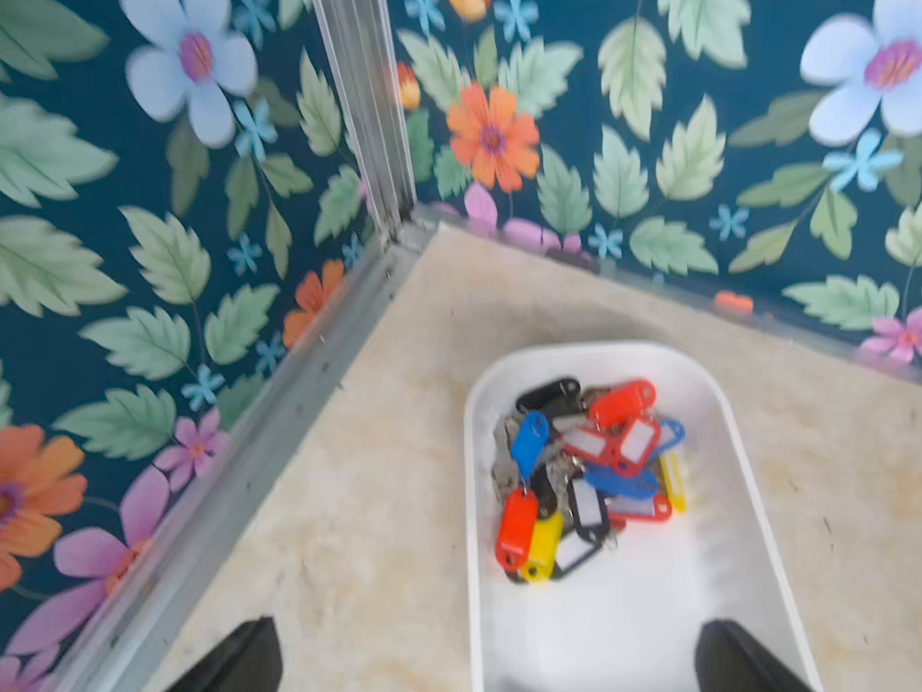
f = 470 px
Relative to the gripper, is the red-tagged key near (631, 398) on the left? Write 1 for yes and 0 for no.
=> 0
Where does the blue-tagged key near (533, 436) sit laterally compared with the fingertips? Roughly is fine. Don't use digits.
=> right: two centimetres
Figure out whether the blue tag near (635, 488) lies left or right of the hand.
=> right
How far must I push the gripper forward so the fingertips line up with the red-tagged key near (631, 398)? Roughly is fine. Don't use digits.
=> twenty-one centimetres
